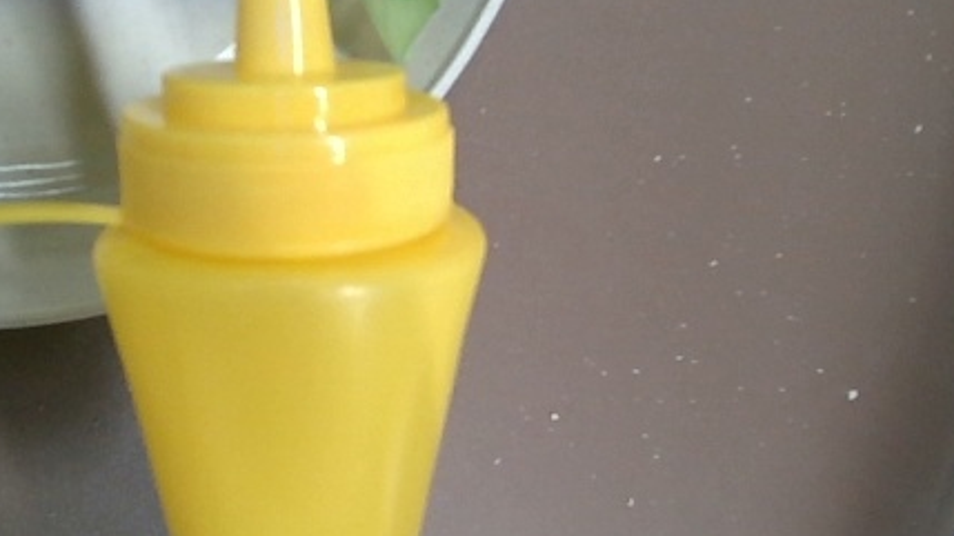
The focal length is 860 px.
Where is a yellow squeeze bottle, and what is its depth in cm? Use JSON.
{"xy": [290, 259], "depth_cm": 8.6}
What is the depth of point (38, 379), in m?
0.192
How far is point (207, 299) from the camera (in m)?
0.084
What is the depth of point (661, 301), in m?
0.285
